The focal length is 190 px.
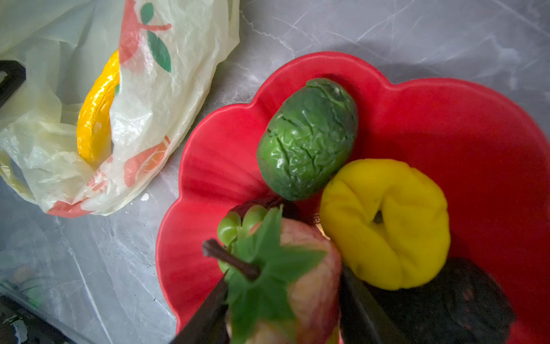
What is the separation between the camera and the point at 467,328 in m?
0.09

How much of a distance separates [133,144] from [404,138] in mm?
188

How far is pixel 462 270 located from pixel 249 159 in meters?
0.15

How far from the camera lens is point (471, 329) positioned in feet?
0.28

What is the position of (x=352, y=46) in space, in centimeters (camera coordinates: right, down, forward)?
(5.4, -9.2, 15.9)

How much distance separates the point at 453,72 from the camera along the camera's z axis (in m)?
0.14

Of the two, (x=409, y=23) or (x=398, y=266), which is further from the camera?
(x=409, y=23)

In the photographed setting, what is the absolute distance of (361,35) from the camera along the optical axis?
157 millimetres

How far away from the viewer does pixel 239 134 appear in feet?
0.49

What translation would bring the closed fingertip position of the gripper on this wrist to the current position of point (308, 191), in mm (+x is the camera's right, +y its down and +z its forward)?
(14, -37, 20)

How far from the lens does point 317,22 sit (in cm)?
16.9

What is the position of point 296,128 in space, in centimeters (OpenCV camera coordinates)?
(0.5, -1.8, 10.1)

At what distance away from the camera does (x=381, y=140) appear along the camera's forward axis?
12.9 cm

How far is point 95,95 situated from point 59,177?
94 mm

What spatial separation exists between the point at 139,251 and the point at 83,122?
16.0 cm

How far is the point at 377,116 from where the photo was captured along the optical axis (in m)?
0.12

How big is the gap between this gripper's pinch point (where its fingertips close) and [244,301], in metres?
0.03

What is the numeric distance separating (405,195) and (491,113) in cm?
5.6

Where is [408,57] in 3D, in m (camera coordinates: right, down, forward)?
(0.091, -0.076, 0.145)

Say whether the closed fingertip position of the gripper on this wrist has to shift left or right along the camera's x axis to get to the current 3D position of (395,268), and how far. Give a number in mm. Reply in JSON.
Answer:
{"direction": "right", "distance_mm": 48}

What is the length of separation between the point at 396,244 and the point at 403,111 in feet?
0.23

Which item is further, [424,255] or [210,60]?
[210,60]

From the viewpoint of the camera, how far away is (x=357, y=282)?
0.08 m

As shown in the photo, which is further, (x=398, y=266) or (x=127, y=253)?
(x=127, y=253)

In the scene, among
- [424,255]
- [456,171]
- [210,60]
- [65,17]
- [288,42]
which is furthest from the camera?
[65,17]

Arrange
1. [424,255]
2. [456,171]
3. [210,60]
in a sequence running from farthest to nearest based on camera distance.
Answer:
[210,60] > [456,171] > [424,255]

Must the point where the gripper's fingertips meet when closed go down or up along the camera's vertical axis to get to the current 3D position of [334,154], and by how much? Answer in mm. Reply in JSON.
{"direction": "up", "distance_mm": 56}
